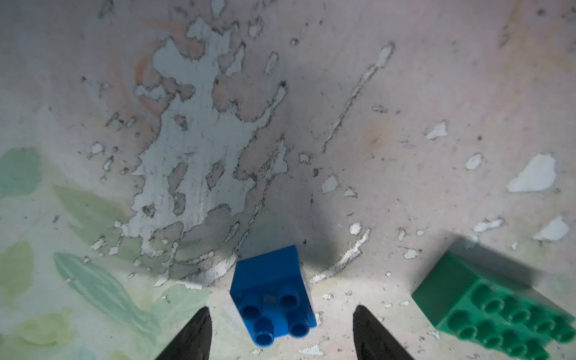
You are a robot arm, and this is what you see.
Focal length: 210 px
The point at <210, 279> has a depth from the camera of 103 mm.
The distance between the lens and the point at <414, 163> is 92 mm.
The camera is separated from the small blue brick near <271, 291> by 85 mm.
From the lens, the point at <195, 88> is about 78 mm away.
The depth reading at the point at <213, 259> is 100 mm.
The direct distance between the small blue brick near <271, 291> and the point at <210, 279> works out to 38 mm.
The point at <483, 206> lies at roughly 101 mm from the camera.
